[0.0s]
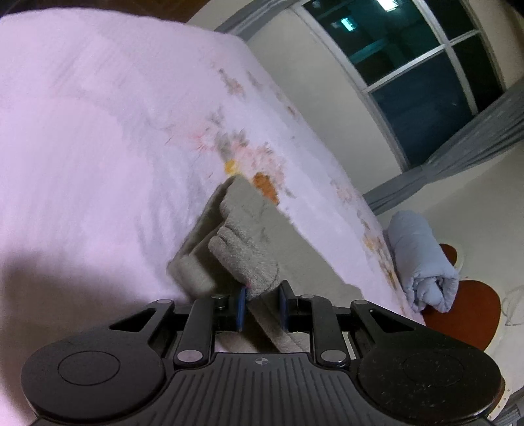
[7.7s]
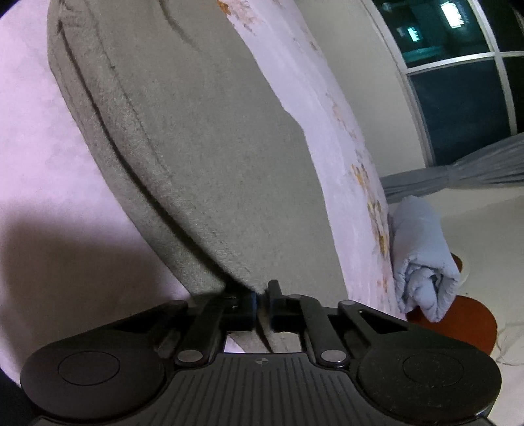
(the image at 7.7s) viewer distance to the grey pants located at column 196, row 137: 6 in.
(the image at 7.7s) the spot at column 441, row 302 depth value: 36 in.
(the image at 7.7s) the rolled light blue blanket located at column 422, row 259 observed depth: 34 in.
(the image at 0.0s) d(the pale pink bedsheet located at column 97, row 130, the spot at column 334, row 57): 68 in.
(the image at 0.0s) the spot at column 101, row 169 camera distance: 6 in.
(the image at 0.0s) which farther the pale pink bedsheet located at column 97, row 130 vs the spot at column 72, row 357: The pale pink bedsheet located at column 97, row 130.
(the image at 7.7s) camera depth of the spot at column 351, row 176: 23 in.
